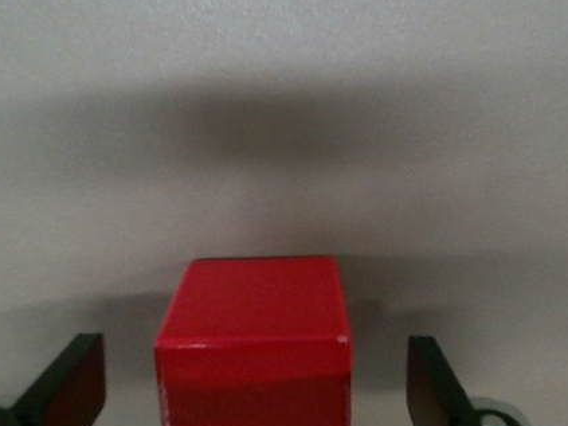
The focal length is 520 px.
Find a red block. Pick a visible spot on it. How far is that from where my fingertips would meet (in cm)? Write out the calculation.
Where the fingertips would meet: at (257, 347), depth ~ 16.4 cm
Red block: at (254, 340), depth ~ 12.8 cm
Forward = object depth - fingertip depth = 12.8 - 16.4 = -3.6 cm
Right of the fingertips ~ 0.2 cm
Down from the fingertips ~ -1.6 cm
Total distance = sqrt(forward**2 + right**2 + down**2) = sqrt((-3.6)**2 + 0.2**2 + (-1.6)**2) = 3.9 cm
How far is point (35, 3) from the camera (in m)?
0.15
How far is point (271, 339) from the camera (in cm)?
12.8
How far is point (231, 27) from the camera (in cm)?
15.7
